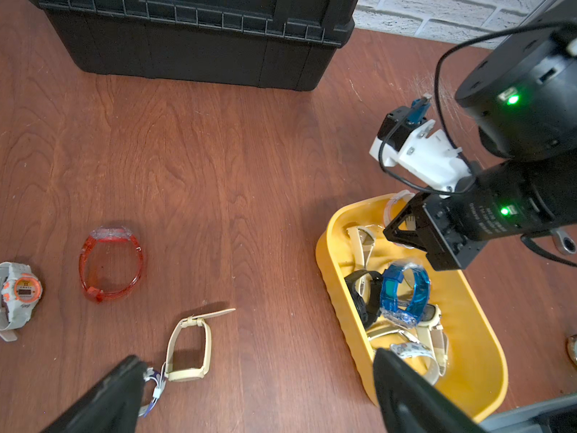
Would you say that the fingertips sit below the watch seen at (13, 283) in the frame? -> Yes.
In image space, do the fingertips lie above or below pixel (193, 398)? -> The fingertips appear above pixel (193, 398) in the image.
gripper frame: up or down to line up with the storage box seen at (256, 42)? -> It's up.
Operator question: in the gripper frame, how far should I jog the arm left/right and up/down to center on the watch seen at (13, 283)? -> Shift 9.6 inches to the left and 2.7 inches down.
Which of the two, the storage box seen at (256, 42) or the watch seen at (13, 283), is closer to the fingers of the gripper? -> The watch is nearest.
